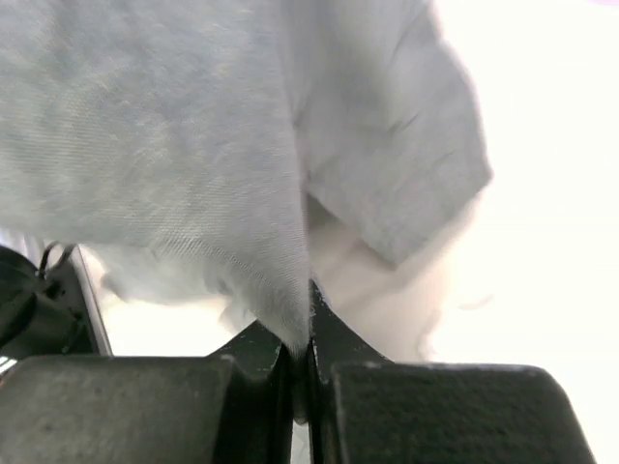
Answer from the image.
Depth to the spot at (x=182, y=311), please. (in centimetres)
It's about 38.9cm away.
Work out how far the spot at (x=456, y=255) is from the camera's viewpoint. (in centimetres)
About 35.0cm.
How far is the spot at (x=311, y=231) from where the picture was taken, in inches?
About 15.9in.
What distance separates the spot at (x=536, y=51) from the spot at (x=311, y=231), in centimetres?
approx 37.1cm
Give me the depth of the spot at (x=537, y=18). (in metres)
Approximately 0.509m.
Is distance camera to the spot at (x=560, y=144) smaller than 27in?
yep
